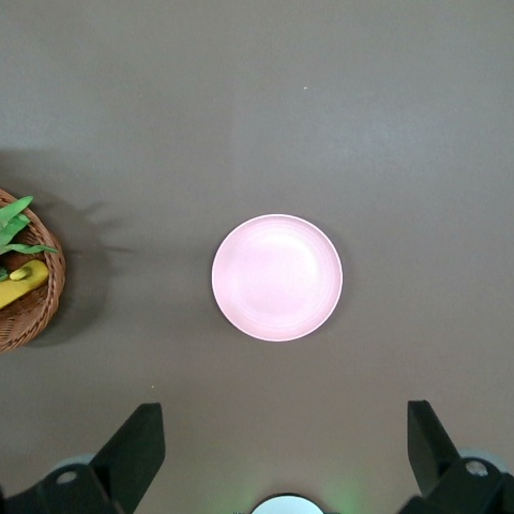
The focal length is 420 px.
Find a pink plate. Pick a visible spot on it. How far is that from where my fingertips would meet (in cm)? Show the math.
Where the fingertips would meet: pixel (285, 409), depth: about 16.4 cm
Pink plate: pixel (275, 265), depth: about 64.3 cm
Ahead = object depth - fingertip depth = 64.3 - 16.4 = 47.9 cm
Right of the fingertips: about -4.7 cm
Down from the fingertips: about -5.0 cm
Straight-line distance = sqrt(ahead^2 + right^2 + down^2) = sqrt(47.9^2 + (-4.7)^2 + (-5.0)^2) = 48.4 cm
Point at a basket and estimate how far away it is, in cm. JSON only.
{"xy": [12, 327], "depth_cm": 61.2}
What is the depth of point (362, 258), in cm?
65.3
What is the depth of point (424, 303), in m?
0.670
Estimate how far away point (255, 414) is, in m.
0.692
